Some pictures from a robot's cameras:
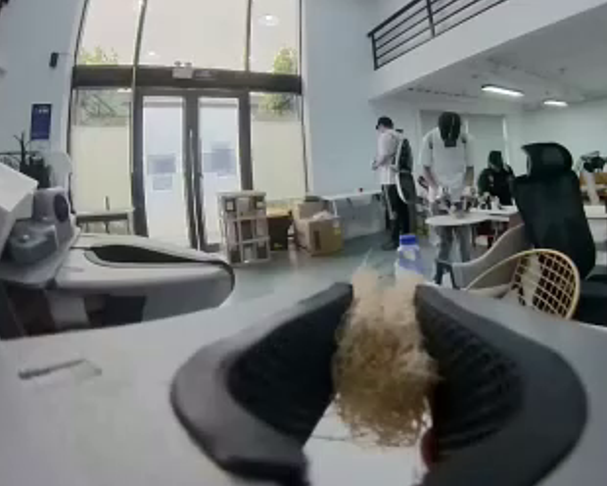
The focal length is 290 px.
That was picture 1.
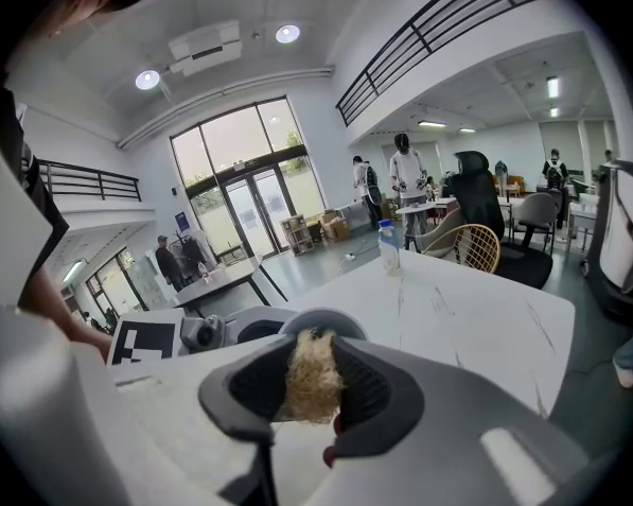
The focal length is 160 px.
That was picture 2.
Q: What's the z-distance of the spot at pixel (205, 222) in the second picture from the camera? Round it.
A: I'd say 3.8 meters.
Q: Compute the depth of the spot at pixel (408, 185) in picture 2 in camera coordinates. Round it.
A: Roughly 1.8 meters from the viewpoint.
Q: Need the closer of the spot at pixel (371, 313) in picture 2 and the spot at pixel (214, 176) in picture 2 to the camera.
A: The spot at pixel (371, 313) in picture 2, by the look of it.
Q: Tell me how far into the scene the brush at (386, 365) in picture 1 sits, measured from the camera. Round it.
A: Looks like 0.1 meters.
